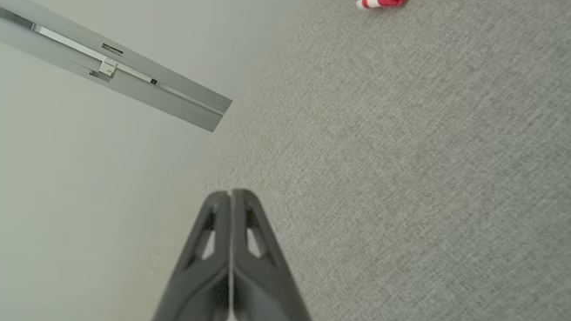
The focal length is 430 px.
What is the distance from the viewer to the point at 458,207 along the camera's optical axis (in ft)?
0.612

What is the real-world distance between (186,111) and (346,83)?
57.8 cm

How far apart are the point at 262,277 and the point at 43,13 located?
2.437ft

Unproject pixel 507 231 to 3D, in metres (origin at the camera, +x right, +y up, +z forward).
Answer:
(0.079, -0.026, 0.168)

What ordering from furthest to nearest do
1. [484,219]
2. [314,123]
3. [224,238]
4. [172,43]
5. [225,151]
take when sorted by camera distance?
[172,43] > [225,151] > [314,123] > [484,219] > [224,238]

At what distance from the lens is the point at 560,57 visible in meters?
0.176

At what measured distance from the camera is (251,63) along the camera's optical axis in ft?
2.576

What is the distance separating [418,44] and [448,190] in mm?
88

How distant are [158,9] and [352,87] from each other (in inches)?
21.13

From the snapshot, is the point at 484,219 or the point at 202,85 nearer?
the point at 484,219

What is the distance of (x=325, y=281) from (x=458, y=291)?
0.072 m

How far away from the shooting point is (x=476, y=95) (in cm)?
19.9

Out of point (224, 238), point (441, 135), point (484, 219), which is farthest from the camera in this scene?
point (441, 135)

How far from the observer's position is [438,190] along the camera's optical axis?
0.645 ft

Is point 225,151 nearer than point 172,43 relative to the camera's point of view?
Yes

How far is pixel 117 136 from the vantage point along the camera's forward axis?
2.621 feet

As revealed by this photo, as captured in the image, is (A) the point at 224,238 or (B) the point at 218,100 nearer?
(A) the point at 224,238

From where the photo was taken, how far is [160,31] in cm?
71.9

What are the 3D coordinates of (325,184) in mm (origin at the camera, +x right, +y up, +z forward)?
(23, -14, 256)

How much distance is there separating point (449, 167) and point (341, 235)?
0.210 ft

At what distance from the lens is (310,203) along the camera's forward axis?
0.260 metres

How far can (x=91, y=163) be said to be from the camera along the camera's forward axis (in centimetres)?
81.4

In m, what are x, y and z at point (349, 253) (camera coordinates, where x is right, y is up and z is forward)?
(0.031, -0.047, 0.222)
